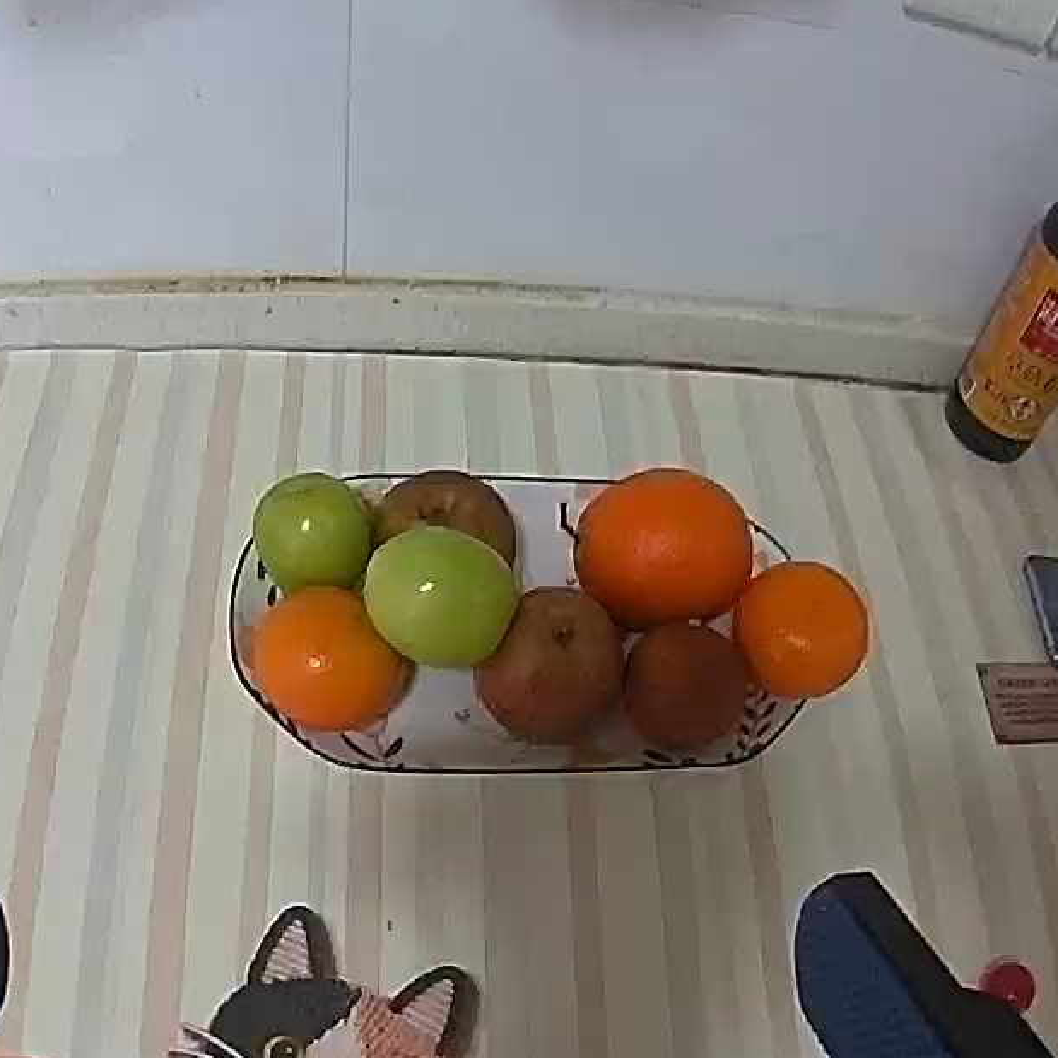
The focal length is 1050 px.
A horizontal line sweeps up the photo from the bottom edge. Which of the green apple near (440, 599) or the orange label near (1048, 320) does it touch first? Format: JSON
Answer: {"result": "the green apple"}
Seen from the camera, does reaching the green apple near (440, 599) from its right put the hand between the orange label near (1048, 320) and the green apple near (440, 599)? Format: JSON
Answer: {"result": "yes"}
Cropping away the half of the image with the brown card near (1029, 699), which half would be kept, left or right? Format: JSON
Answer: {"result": "left"}
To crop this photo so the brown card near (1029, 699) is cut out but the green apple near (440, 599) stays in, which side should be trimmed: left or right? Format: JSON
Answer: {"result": "right"}
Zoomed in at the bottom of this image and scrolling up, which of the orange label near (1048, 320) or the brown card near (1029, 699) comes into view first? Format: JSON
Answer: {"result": "the brown card"}
